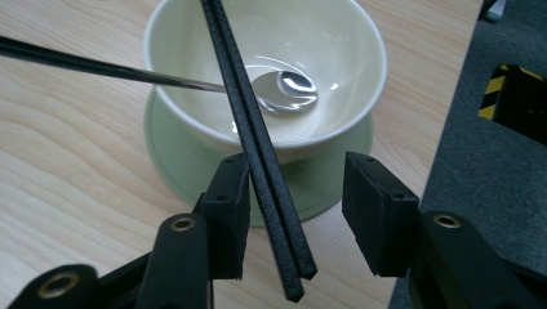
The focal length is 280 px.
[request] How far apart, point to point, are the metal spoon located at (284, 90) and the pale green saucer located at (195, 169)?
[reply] around 7.5 centimetres
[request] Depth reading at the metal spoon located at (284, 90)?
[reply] around 17.5 centimetres
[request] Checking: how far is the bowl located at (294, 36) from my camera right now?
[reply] around 18.9 centimetres
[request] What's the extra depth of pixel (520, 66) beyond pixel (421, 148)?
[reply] around 99.8 centimetres
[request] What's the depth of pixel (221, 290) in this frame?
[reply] around 15.5 centimetres
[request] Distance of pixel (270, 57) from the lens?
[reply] around 19.9 centimetres
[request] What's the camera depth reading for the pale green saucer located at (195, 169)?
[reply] around 17.9 centimetres
